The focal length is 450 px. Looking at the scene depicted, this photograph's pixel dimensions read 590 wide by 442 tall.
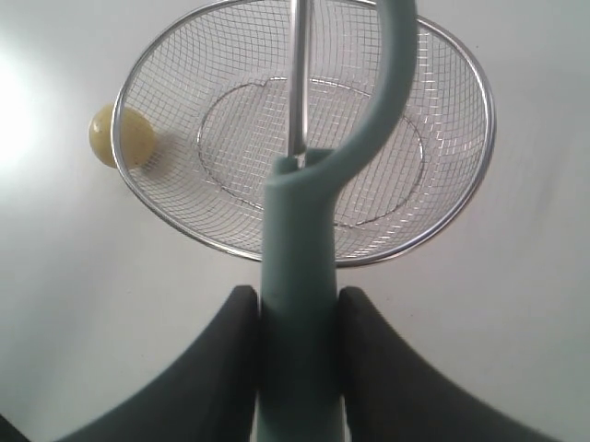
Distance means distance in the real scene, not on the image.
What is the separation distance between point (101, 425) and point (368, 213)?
0.301 meters

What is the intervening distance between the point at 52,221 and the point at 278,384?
0.449 meters

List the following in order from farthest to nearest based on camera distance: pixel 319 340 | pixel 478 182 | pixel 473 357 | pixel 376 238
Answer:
pixel 376 238 > pixel 473 357 > pixel 478 182 > pixel 319 340

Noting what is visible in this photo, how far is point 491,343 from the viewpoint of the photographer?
0.982 feet

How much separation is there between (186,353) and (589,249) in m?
0.298

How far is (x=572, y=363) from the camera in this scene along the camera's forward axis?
0.281 metres

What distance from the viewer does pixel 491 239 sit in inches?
12.53

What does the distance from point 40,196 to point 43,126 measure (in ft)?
0.290

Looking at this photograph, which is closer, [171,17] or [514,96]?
[514,96]

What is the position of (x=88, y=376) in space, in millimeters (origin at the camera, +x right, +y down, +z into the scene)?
(-180, 152, 401)

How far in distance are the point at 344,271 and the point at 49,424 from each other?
0.293m

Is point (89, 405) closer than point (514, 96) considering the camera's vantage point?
No

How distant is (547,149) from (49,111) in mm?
510

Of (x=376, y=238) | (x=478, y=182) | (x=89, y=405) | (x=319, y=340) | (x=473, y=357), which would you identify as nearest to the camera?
(x=319, y=340)

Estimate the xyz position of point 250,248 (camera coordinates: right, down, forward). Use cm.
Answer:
(-3.1, 3.3, 32.1)

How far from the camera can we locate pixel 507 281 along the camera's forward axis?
1.008 feet

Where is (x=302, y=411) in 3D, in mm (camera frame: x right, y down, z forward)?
(2, 46, 100)

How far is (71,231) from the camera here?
461 mm

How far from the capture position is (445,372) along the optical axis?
11.94 inches

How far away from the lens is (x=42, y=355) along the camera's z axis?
42.5 cm

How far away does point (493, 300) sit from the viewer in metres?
0.307

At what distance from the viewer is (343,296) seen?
0.109 m

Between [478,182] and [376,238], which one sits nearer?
[478,182]
